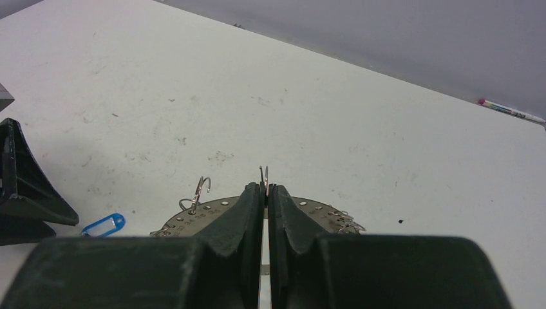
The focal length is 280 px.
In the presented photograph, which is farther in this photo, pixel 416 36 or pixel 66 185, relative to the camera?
pixel 416 36

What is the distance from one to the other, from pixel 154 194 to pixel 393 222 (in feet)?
1.055

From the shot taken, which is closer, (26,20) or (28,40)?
(28,40)

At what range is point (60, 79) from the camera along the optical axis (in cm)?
49.0

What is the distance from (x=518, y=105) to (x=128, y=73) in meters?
0.772

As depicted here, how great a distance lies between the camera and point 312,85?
54.6 centimetres

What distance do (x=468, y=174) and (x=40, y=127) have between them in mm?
670

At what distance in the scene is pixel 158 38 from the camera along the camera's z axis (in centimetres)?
59.6

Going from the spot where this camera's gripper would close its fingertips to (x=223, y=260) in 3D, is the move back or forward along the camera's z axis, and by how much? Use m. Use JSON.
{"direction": "back", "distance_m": 0.103}

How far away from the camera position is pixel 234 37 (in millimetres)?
627

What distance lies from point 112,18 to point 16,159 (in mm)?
490

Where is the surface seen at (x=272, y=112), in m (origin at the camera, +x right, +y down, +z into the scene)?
(0.003, -0.071, 0.487)

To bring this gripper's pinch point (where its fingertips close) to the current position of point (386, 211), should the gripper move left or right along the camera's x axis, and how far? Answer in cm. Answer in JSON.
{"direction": "right", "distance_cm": 16.4}

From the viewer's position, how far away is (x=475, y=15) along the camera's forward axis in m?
0.484

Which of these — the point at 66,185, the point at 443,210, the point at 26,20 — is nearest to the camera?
the point at 66,185

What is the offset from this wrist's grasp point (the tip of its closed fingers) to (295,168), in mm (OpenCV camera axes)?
(40, 4, 268)

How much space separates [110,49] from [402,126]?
1.915ft

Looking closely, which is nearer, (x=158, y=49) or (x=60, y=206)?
(x=60, y=206)

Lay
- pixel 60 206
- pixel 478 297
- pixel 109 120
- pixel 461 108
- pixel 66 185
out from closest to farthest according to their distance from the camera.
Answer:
pixel 478 297
pixel 60 206
pixel 66 185
pixel 109 120
pixel 461 108

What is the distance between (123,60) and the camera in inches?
21.19

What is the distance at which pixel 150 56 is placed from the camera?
55.4cm

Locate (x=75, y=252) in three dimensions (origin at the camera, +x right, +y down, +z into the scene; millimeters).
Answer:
(-23, 12, 33)

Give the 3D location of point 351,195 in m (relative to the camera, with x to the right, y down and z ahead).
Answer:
(0.115, 0.059, 0.398)

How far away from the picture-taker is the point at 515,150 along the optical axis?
48.5 cm

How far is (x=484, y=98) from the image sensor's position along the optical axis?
0.578m

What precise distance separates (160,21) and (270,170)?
476 mm

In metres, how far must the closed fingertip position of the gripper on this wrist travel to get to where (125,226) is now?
0.267
